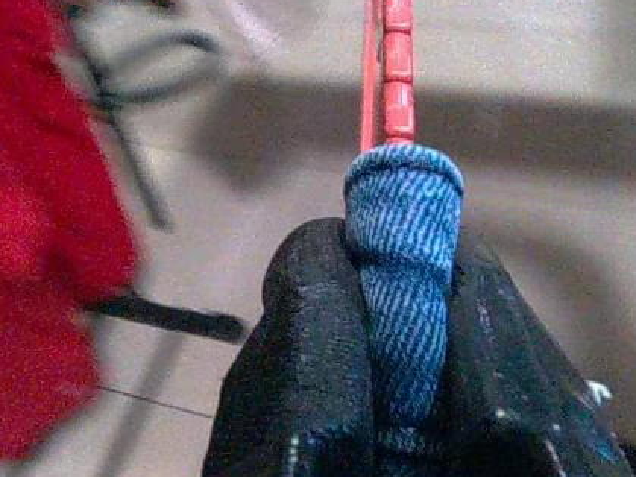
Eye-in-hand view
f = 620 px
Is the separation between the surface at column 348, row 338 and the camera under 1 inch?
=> No
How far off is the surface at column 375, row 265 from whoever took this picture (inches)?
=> Approximately 2.9 inches.
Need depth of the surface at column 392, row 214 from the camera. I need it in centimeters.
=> Maybe 7.5 centimeters.
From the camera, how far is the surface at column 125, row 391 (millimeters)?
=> Approximately 1044 millimeters.
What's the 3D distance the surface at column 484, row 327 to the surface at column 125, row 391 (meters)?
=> Estimated: 1.061 meters.
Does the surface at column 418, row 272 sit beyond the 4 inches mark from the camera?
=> No
